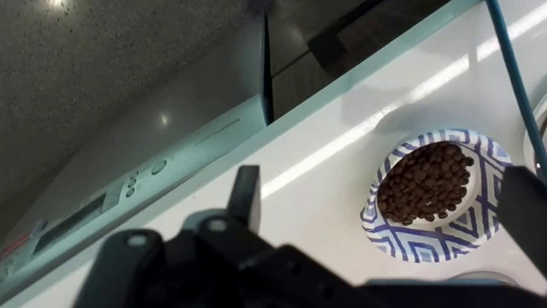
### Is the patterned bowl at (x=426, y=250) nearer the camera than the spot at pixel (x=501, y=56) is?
no

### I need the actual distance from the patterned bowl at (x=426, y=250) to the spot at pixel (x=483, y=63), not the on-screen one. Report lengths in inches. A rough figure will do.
8 inches

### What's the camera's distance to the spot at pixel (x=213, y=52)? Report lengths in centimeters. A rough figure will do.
115 centimeters

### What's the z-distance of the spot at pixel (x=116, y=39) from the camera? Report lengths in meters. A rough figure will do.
1.19 meters

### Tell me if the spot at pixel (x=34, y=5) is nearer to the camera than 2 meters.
yes

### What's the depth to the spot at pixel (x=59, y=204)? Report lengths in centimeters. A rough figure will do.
72 centimeters

